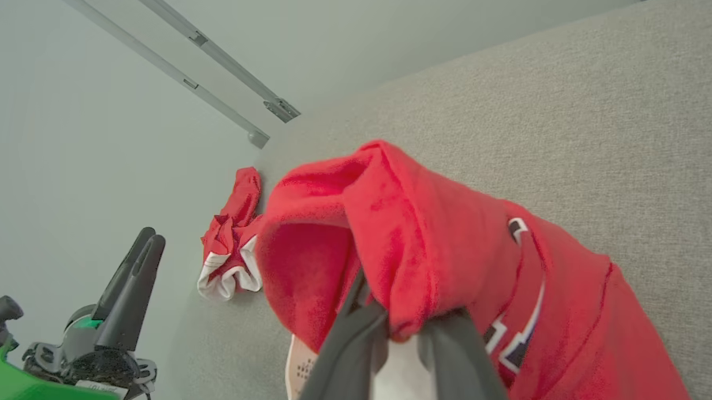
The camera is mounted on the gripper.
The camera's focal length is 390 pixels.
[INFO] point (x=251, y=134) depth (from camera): 1.181 meters.
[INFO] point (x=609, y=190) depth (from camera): 0.231 meters.
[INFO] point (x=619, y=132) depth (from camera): 0.245 meters.
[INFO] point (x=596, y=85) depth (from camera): 0.275 meters.
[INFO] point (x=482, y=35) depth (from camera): 0.740 meters.
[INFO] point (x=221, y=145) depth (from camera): 1.134 meters.
